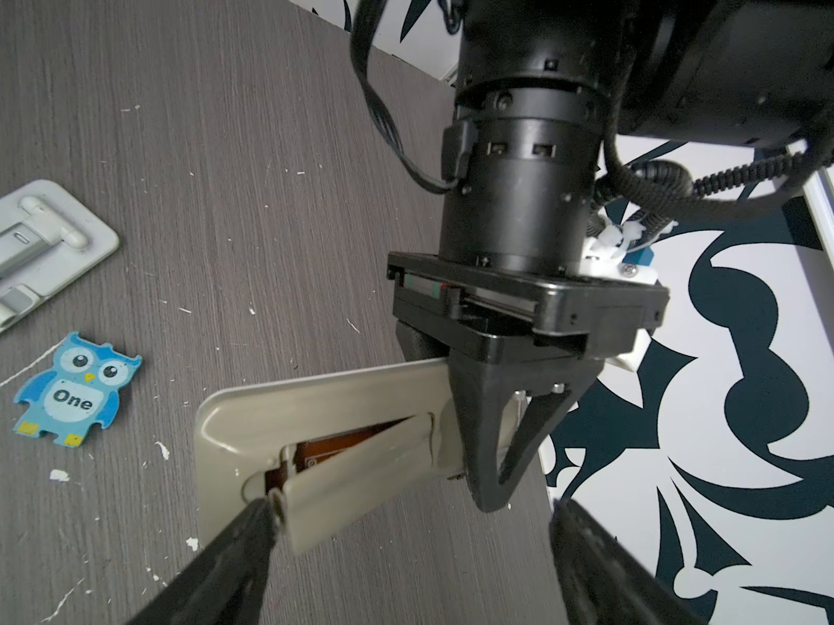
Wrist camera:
<question>Can you see if the blue owl card at (71, 396) is left of the fingertips? (yes/no)</question>
<answer>yes</answer>
<question>How far forward must the end effector still travel before its fingertips draw even with the blue owl card at (71, 396) (cm)? A rough figure will do.</question>
<answer>Measured along the approach axis, the fingertips are short of the blue owl card at (71, 396) by 14 centimetres.</answer>
